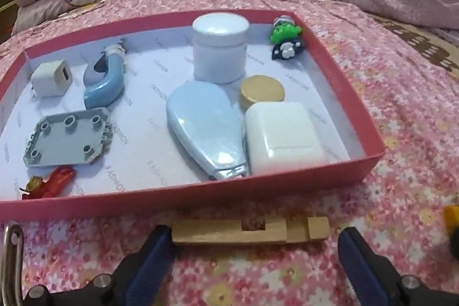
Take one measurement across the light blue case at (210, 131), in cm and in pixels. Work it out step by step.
Physical size: about 3.8 cm
Endpoints: (184, 148), (239, 114)
Apparent size = sqrt((239 - 184)^2 + (148 - 114)^2) = 65 px
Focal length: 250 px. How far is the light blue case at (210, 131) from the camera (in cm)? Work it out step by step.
Distance from the camera = focal length * physical size / apparent size = 250 * 3.8 / 65 = 14.6 cm
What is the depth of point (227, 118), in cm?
14.6
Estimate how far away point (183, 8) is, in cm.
33.8
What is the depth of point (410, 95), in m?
0.195
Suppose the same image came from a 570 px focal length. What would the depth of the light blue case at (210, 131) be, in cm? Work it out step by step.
Distance from the camera = focal length * physical size / apparent size = 570 * 3.8 / 65 = 33.3 cm
